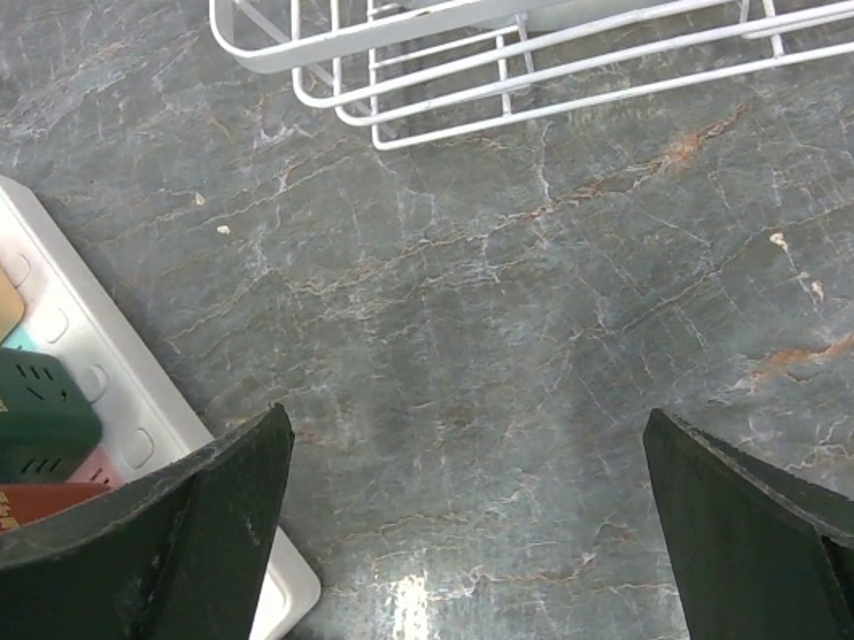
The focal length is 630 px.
Does a leftward nudge carry the white power strip at column 71, row 321 away from the centre or toward the centre of the image? Away from the centre
If the gripper visits the white power strip at column 71, row 321 and then comes home, is the outward part of the trip rightward as seen from the wrist camera? No
